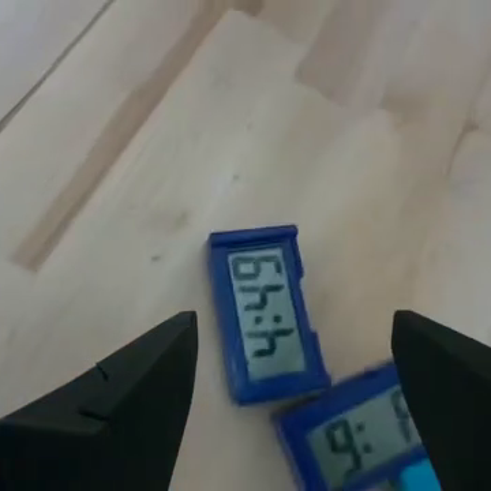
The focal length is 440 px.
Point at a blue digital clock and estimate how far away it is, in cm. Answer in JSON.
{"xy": [274, 366], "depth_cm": 15.7}
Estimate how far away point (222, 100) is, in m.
0.198
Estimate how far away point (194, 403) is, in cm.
15.9
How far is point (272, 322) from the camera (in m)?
0.162
